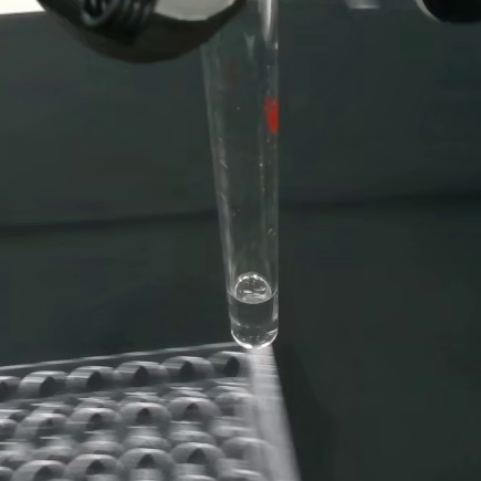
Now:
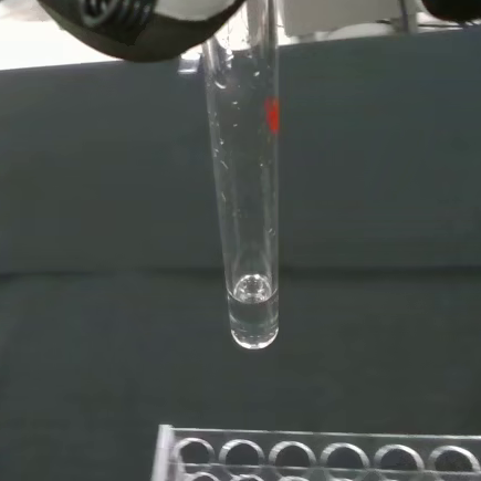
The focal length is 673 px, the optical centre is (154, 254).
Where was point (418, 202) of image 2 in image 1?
[84, 167]
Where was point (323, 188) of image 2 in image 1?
[2, 156]
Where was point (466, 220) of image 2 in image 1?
[121, 181]
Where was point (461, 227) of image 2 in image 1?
[116, 187]
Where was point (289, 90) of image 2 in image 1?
out of view
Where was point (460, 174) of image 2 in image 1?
[122, 140]
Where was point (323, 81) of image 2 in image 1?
[14, 54]
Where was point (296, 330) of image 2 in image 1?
out of view
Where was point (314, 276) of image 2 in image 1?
out of view
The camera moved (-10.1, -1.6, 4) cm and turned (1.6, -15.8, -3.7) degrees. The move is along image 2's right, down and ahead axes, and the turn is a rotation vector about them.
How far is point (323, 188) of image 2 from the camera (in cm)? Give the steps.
Match in image 1: (2, 156)
Lens distortion: small
Corrected for the turn = (2, 156) rotated by (-1.6, 15.8, 3.7) degrees = (196, 174)
Parallax in x = 196 - 323 = -127 px
Pixels from centre = 196 - 154 = 42 px
Depth = (focal length * move right - pixels from centre * move ahead) / parallax = (673 * (-10.1) - 42 * 4) / (-127) = (-6797.3 - 168) / (-127) = -6965.3 / (-127) = 54.8 cm
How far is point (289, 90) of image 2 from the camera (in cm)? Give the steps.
Match in image 1: out of view, so can't triangulate
Depth by eye ~ 66.9 cm
